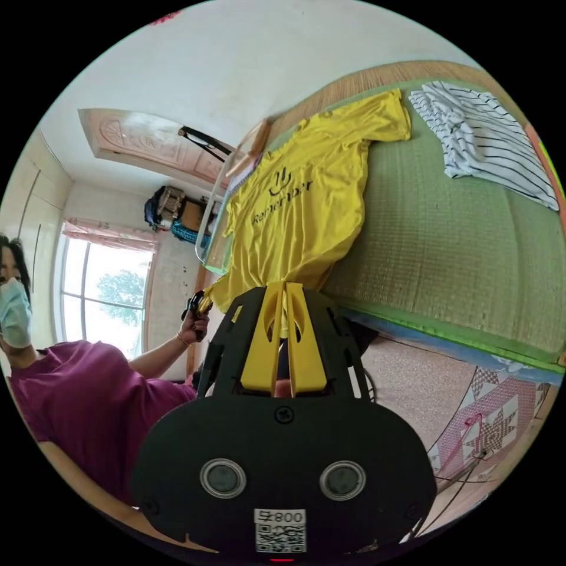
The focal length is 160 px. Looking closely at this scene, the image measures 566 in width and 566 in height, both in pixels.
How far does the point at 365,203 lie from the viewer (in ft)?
0.897

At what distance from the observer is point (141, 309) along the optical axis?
236.0cm

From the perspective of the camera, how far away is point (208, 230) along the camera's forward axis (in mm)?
2129

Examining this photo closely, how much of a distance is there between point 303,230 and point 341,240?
0.119 m

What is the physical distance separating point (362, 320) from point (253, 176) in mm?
798

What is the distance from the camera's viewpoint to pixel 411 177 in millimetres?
204

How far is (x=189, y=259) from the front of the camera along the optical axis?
9.099 feet

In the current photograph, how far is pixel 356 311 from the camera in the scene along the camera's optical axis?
10.11 inches

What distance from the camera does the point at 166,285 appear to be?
257.5 centimetres

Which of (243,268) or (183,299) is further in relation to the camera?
(183,299)

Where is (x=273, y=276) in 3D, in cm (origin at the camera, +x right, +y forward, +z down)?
(-2.9, 42.1, -3.1)

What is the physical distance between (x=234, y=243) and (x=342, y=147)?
0.517 metres

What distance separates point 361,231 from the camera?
0.273m

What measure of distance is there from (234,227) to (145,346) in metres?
3.232

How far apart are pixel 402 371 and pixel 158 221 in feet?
9.067

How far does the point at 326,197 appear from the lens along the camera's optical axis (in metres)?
0.340

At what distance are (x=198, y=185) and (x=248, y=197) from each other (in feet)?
5.474

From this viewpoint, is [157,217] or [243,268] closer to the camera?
[243,268]

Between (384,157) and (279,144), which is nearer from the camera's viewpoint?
(384,157)

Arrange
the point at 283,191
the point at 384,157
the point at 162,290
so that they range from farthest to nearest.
the point at 162,290
the point at 283,191
the point at 384,157

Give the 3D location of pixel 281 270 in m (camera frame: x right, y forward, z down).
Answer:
(-0.009, 0.401, -0.044)

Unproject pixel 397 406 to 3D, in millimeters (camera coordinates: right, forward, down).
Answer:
(499, 510, 523)

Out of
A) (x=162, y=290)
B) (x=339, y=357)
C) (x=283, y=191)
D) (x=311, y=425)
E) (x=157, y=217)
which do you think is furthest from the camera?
(x=162, y=290)
